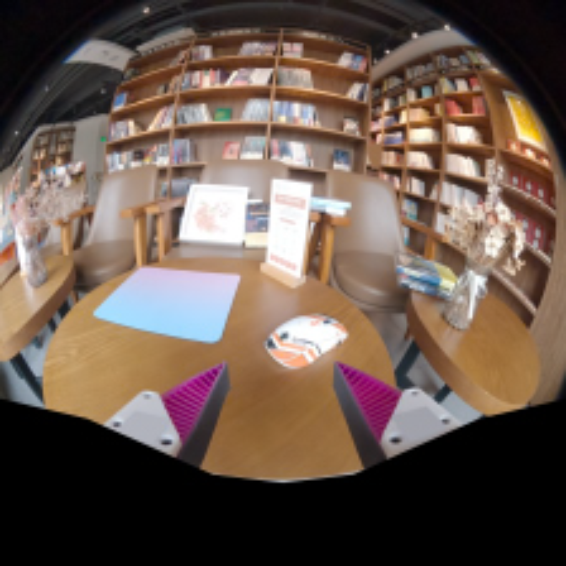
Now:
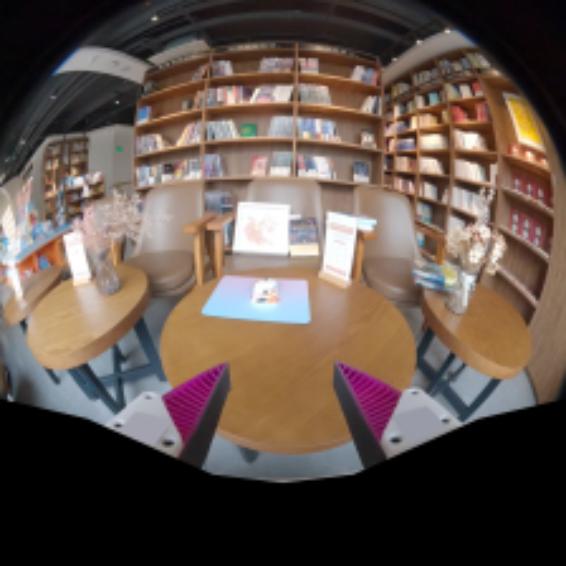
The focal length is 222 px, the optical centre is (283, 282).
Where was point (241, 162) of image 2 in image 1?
[212, 148]
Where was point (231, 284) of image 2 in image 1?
[145, 276]
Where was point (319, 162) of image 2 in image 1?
[295, 148]
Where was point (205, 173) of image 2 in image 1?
[173, 158]
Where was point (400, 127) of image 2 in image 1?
[389, 122]
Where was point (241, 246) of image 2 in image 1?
[189, 234]
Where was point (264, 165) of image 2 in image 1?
[235, 151]
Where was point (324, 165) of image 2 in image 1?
[301, 152]
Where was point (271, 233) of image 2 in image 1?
[225, 220]
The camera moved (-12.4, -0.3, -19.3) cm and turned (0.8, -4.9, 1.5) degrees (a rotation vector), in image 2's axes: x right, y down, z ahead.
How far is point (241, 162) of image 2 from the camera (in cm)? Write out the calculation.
Match in image 1: (212, 148)
Lens distortion: too large to triangulate
Depth by eye ~ 203.4 cm
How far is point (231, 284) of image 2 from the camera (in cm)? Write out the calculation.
Match in image 1: (145, 276)
Lens distortion: too large to triangulate
Depth by eye ~ 64.2 cm
